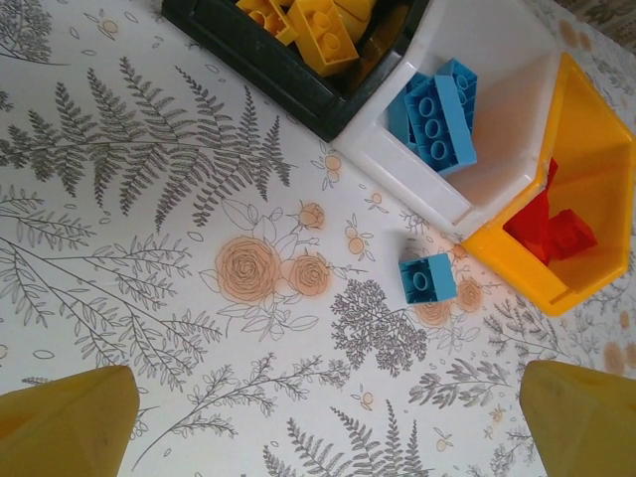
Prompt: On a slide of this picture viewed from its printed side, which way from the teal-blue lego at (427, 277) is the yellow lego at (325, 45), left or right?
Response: left

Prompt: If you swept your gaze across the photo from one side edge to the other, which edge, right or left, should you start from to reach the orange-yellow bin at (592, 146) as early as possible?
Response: right

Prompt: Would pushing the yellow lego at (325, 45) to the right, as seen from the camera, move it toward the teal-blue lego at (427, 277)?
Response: yes

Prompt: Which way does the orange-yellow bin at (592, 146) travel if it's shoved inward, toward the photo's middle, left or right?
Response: left

